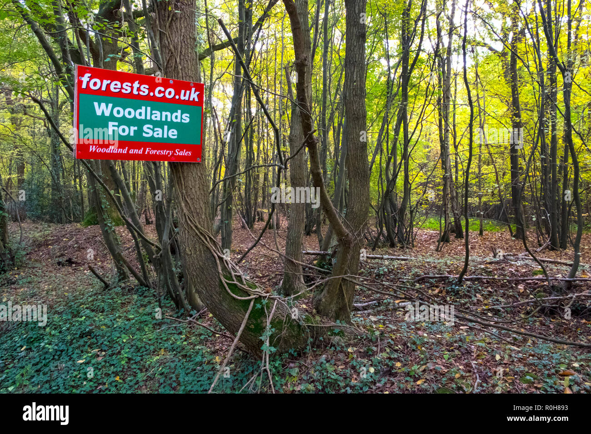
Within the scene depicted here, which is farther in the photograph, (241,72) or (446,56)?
(446,56)

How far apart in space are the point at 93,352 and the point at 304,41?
5024 mm

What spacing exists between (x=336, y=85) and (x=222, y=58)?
4791mm

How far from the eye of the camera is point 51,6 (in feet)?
15.4

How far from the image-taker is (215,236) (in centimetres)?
364

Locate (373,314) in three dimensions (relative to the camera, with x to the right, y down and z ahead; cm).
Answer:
(124, 155, 496)

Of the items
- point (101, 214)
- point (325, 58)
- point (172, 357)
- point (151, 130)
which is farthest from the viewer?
point (325, 58)

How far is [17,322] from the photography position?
239 inches

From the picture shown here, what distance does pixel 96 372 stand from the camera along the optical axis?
4.16 metres

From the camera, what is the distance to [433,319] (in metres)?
4.62

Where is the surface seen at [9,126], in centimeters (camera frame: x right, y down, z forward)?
(-1079, -341, 1181)

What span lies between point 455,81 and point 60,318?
46.4 feet

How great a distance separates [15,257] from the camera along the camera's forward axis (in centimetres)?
902

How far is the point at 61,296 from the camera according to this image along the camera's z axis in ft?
22.8

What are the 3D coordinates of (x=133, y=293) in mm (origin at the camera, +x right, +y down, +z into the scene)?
(-3524, 1665, 6801)

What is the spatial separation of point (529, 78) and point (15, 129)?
17983 millimetres

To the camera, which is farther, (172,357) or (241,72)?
(241,72)

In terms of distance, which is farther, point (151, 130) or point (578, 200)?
point (578, 200)

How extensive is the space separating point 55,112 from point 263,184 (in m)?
8.02

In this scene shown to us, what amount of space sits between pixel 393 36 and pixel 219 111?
9.01 m

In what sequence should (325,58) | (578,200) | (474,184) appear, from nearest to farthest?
1. (578,200)
2. (325,58)
3. (474,184)

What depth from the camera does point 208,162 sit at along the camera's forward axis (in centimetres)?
1655

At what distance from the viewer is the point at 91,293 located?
273 inches
